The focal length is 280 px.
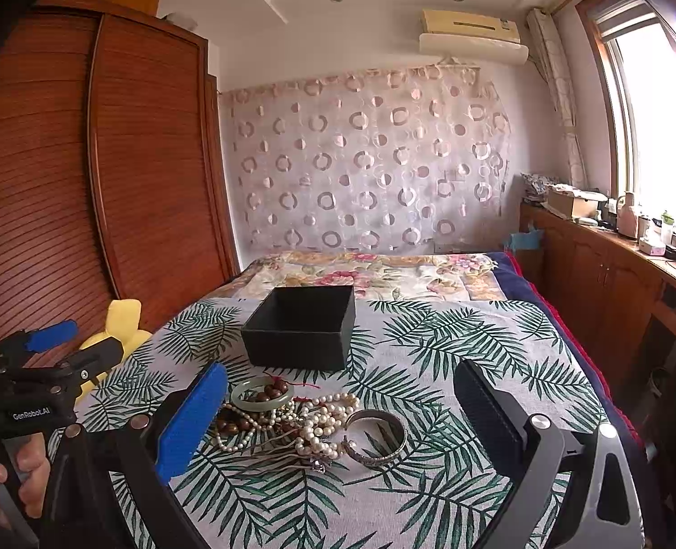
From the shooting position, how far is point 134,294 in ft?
2.74

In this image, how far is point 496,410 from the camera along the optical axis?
0.223 ft

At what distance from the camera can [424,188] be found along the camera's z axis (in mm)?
2001

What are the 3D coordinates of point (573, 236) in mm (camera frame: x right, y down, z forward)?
(1363, -239, 1165)

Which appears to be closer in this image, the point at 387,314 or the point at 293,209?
the point at 387,314

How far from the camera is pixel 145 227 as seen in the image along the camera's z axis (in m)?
0.90

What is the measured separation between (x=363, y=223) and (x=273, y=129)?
1096 mm

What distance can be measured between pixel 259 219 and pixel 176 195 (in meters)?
1.28

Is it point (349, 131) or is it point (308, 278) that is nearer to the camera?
point (308, 278)

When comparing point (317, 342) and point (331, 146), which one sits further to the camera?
point (331, 146)

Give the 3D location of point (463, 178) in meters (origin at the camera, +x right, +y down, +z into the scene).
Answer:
(0.958, -0.747, 1.889)

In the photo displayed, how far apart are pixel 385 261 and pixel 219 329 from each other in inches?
45.52

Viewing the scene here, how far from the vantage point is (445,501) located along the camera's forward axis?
0.15 metres

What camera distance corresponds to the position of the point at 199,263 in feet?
4.12

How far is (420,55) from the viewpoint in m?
1.60

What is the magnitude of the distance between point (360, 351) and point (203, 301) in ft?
1.26

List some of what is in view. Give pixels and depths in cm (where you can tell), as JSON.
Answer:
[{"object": "floral quilt", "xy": [365, 270], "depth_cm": 139.6}, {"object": "cloth", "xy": [433, 342], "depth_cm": 35.1}, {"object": "silver bangle", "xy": [376, 437]}, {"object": "pale green jade bangle", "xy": [262, 395]}]

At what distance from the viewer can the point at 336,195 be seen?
215.0cm
